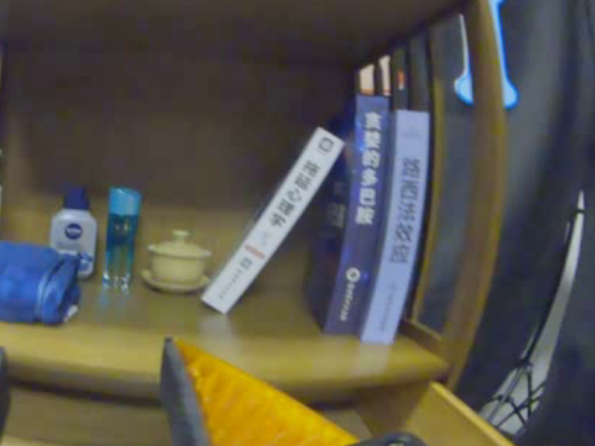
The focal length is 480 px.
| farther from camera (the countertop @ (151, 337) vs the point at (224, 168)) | The point at (224, 168). |
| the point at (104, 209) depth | 632 millimeters. |
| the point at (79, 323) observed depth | 404 millimeters. |
